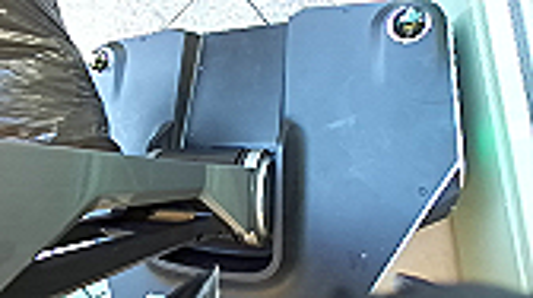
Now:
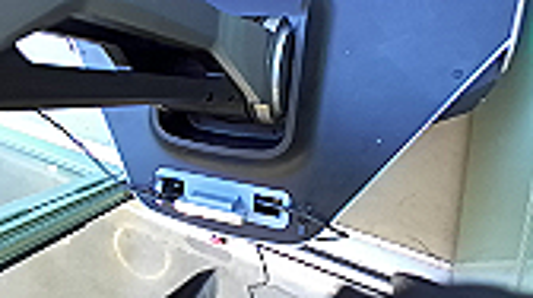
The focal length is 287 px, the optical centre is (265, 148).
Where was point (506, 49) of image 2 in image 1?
[457, 170]
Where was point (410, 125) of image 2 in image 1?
[391, 239]
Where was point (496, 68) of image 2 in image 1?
[455, 185]
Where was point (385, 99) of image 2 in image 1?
[363, 216]
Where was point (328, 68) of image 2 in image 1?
[307, 189]
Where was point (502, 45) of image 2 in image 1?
[453, 167]
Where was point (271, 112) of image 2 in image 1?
[257, 237]
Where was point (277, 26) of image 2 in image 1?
[258, 160]
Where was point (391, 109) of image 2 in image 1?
[370, 225]
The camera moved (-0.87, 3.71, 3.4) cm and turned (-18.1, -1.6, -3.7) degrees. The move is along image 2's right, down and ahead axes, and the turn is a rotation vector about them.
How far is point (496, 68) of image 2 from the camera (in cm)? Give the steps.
Same point in image 1: (455, 185)
Lens distortion: small
Corrected for the turn = (455, 185) rotated by (18.1, 1.6, 3.7) degrees = (467, 106)
Disparity in y = 106 - 68 = 38 px
Pixels from centre = 106 - 148 = -42 px
Depth = (focal length · move down - pixels from centre · move ahead) / disparity = (287 · 3.71 - (-42) · 3.4) / 38 = (1064.77 - (-142.8)) / 38 = 1207.57 / 38 = 31.8 cm
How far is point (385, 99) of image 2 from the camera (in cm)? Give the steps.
Same point in image 1: (363, 216)
Lens distortion: small
Corrected for the turn = (363, 216) rotated by (18.1, 1.6, 3.7) degrees = (368, 131)
Disparity in y = 131 - 99 = 32 px
Pixels from centre = 131 - 148 = -17 px
Depth = (focal length · move down - pixels from centre · move ahead) / disparity = (287 · 3.71 - (-17) · 3.4) / 32 = (1064.77 - (-57.8)) / 32 = 1122.57 / 32 = 35.1 cm
